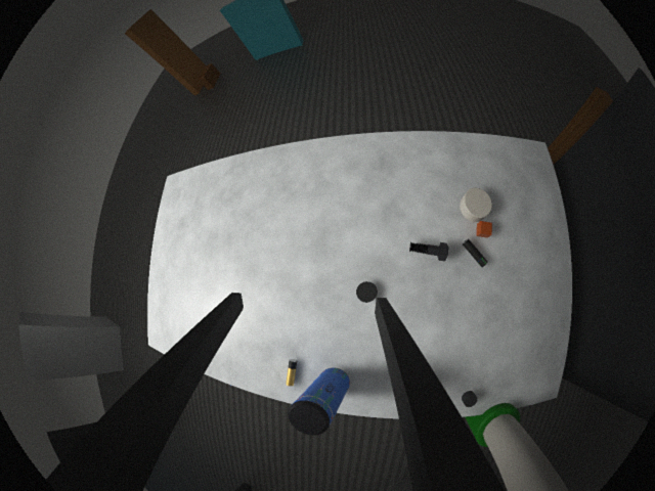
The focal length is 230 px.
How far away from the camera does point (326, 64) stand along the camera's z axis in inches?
63.10

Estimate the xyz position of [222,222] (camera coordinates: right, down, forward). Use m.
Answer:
(-0.229, -0.050, 0.461)

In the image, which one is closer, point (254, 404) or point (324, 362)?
point (324, 362)

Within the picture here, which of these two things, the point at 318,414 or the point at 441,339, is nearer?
the point at 318,414

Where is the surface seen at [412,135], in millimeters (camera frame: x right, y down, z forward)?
(162, -209, 377)

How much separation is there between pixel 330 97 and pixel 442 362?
5.908ft

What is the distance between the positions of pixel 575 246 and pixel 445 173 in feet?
1.301

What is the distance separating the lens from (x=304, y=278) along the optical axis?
1.265ft

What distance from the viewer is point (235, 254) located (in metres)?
0.435

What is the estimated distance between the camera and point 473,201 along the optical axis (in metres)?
0.303

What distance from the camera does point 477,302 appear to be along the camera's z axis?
0.299 metres

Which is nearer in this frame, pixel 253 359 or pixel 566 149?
pixel 253 359

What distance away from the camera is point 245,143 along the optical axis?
164.5 centimetres

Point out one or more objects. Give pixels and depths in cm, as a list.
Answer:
- can (319,402): 22.2 cm
- cylinder (476,205): 30.1 cm
- bolt (431,250): 31.7 cm
- cap (366,292): 34.2 cm
- block (484,229): 29.6 cm
- battery (475,253): 30.2 cm

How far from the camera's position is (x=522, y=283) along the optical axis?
10.97 inches

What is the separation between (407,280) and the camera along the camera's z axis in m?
0.338

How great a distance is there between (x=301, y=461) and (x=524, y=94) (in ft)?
10.707

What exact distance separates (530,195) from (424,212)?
224 mm
